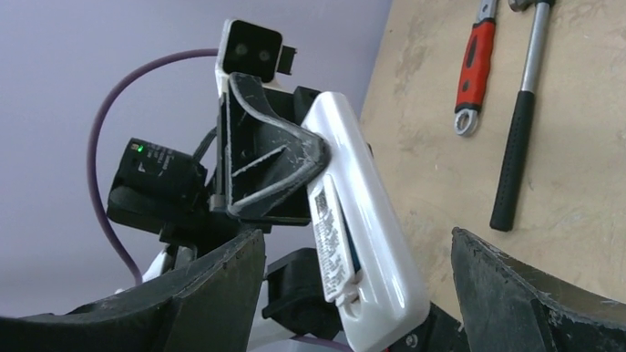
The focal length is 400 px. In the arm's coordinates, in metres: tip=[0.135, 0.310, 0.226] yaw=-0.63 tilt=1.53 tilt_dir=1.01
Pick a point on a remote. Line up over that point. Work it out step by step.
Remote: pixel (369, 239)
Where the gripper would land: (409, 253)
Error right in the image ~ -0.013 m
Error up in the image ~ 0.011 m
Image right, in the arm's axes = (cos(yaw), sin(yaw)) = (cos(-0.63), sin(-0.63)) = (0.808, -0.589)
Image up, in the arm's axes = (-sin(yaw), cos(yaw)) = (0.589, 0.808)
Move = error right * image right + error up * image up = -0.013 * (0.808, -0.589) + 0.011 * (0.589, 0.808) = (-0.004, 0.017) m
Target = tip + move = (0.135, 0.310) + (-0.004, 0.017) = (0.131, 0.327) m
Distance to move = sqrt((-0.004)**2 + 0.017**2) = 0.017 m
Already lined up (within 0.02 m)? 0.017 < 0.02, so yes
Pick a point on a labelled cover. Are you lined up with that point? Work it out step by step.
Labelled cover: pixel (330, 241)
Where the gripper would land: (409, 253)
Error right in the image ~ -0.032 m
Error up in the image ~ 0.016 m
Image right, in the arm's axes = (cos(yaw), sin(yaw)) = (cos(-0.63), sin(-0.63)) = (0.808, -0.589)
Image up, in the arm's axes = (-sin(yaw), cos(yaw)) = (0.589, 0.808)
Move = error right * image right + error up * image up = -0.032 * (0.808, -0.589) + 0.016 * (0.589, 0.808) = (-0.016, 0.032) m
Target = tip + move = (0.135, 0.310) + (-0.016, 0.032) = (0.119, 0.342) m
Distance to move = sqrt((-0.016)**2 + 0.032**2) = 0.036 m
Lined up (within 0.02 m)? 0.036 >= 0.02, so no
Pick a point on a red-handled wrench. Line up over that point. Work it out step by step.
Red-handled wrench: pixel (476, 46)
Where the gripper would land: (409, 253)
Error right in the image ~ -0.053 m (measured parallel to the ground, though from here the point appears right of the landing spot)
Error up in the image ~ 0.308 m
Image right, in the arm's axes = (cos(yaw), sin(yaw)) = (cos(-0.63), sin(-0.63)) = (0.808, -0.589)
Image up, in the arm's axes = (-sin(yaw), cos(yaw)) = (0.589, 0.808)
Move = error right * image right + error up * image up = -0.053 * (0.808, -0.589) + 0.308 * (0.589, 0.808) = (0.139, 0.280) m
Target = tip + move = (0.135, 0.310) + (0.139, 0.280) = (0.274, 0.590) m
Distance to move = sqrt(0.139**2 + 0.280**2) = 0.313 m
Already lined up (within 0.02 m)? 0.313 >= 0.02, so no
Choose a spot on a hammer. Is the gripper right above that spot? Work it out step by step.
Hammer: pixel (524, 120)
Where the gripper would land: (409, 253)
Error right in the image ~ -0.037 m (measured parallel to the ground, though from here the point appears right of the landing spot)
Error up in the image ~ 0.181 m
Image right, in the arm's axes = (cos(yaw), sin(yaw)) = (cos(-0.63), sin(-0.63)) = (0.808, -0.589)
Image up, in the arm's axes = (-sin(yaw), cos(yaw)) = (0.589, 0.808)
Move = error right * image right + error up * image up = -0.037 * (0.808, -0.589) + 0.181 * (0.589, 0.808) = (0.077, 0.168) m
Target = tip + move = (0.135, 0.310) + (0.077, 0.168) = (0.212, 0.478) m
Distance to move = sqrt(0.077**2 + 0.168**2) = 0.185 m
Lined up (within 0.02 m)? 0.185 >= 0.02, so no
